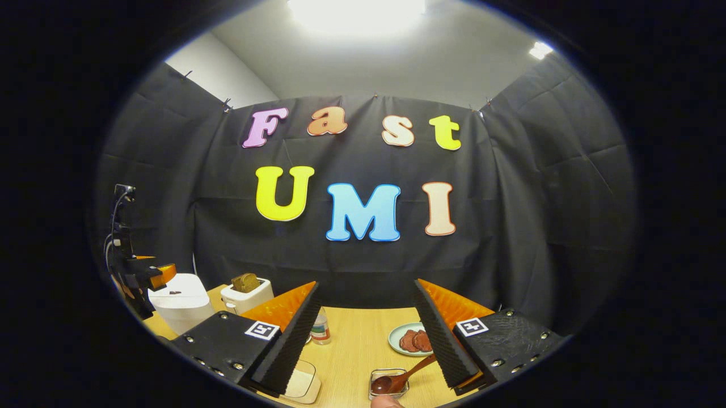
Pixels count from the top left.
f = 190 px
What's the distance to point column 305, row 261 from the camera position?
0.79 meters
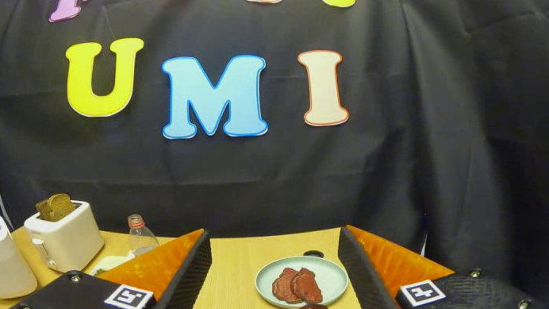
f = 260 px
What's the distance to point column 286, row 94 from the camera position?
0.81 meters
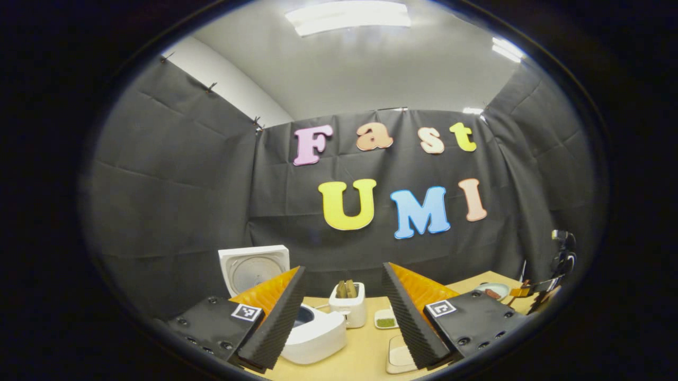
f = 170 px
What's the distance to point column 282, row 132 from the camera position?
1.26 meters
